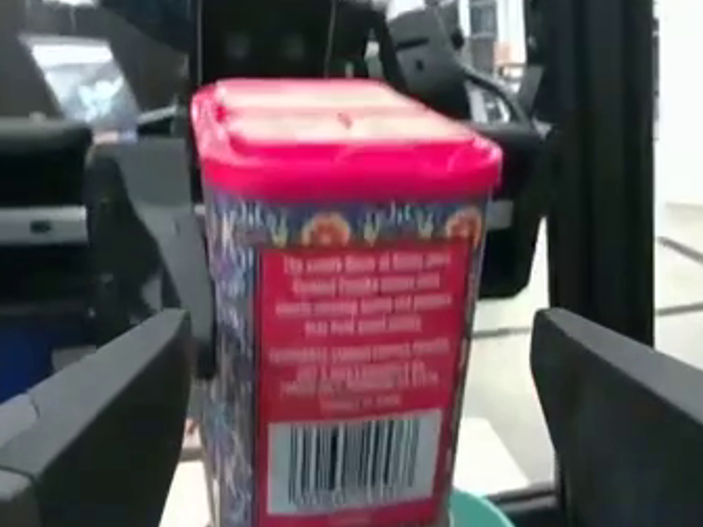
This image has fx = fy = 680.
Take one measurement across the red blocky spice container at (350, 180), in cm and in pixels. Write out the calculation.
Actual size ≈ 4.2 cm
Opposite edges: (218, 330), (469, 330)
Apparent size = 469 − 218 = 251 px
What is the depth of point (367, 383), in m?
0.113
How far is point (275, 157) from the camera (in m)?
0.101
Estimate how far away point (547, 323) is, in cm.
10.1
